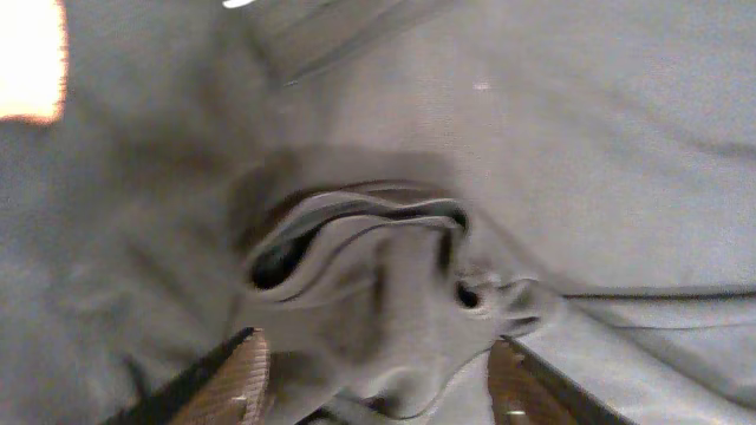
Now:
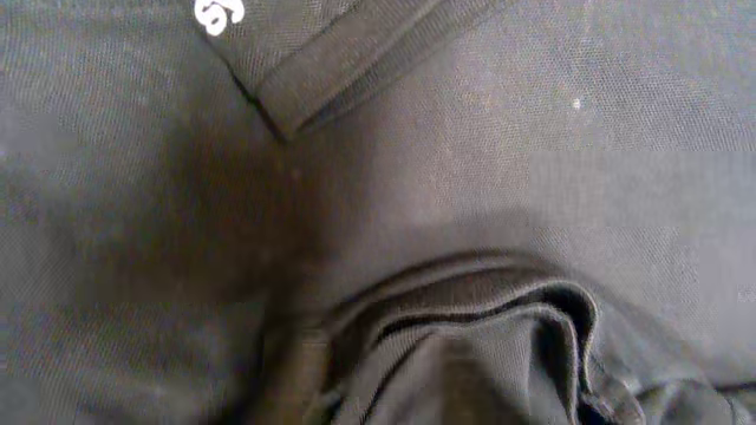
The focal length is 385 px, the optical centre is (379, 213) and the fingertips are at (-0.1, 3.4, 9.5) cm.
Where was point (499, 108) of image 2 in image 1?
[428, 82]
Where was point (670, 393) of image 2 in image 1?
[521, 288]
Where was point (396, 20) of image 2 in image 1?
[364, 13]
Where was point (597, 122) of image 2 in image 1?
[495, 101]
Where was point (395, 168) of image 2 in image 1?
[353, 115]
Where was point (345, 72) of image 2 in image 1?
[326, 44]
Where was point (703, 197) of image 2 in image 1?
[560, 163]
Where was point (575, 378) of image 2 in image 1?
[453, 264]
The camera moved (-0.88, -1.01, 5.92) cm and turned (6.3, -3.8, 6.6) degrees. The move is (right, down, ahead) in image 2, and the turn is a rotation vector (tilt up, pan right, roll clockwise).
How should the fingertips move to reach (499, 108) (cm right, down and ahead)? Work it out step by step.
Match in image 1: (428, 82)
Lens distortion: small
Without the rotation = (428, 82) rotated by (-6.3, 3.8, -6.6) degrees = (439, 121)
Parallax in x = 439 - 499 = -60 px
Pixels from centre = 439 - 379 = 60 px
Depth = (focal length * move right - pixels from centre * move ahead) / parallax = (385 * (-0.88) - 60 * 5.92) / (-60) = (-338.8 - 355.2) / (-60) = -694 / (-60) = 11.6 cm
Right of the camera = (x - centre x) * depth / focal length = (499 - 379) * 11.6 / 385 = 3.6 cm
Down from the camera = (y - centre y) * depth / focal length = (108 - 213) * 11.6 / 385 = -3.2 cm
Offset = (right, down, depth) - fingertips = (3.6, -3.2, 11.6) - (-0.1, 3.4, 9.5) = (3.7, -6.6, 2.1) cm
Is that point where the fingertips would close? no
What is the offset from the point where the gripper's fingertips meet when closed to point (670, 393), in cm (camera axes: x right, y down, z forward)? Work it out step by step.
Match in image 1: (521, 288)
Lens distortion: small
Without the rotation = (521, 288) rotated by (-6.3, 3.8, -6.6) degrees = (566, 316)
Parallax in x = 566 - 670 = -104 px
Pixels from centre = 566 - 379 = 187 px
Depth = (focal length * move right - pixels from centre * move ahead) / parallax = (385 * (-0.88) - 187 * 5.92) / (-104) = (-338.8 - 1107.04) / (-104) = -1445.84 / (-104) = 13.9 cm
Right of the camera ~ 10.7 cm
Down from the camera ~ 6.6 cm
Offset = (right, down, depth) - fingertips = (10.7, 6.6, 13.9) - (-0.1, 3.4, 9.5) = (10.8, 3.2, 4.4) cm
Is that point where the fingertips would close? no
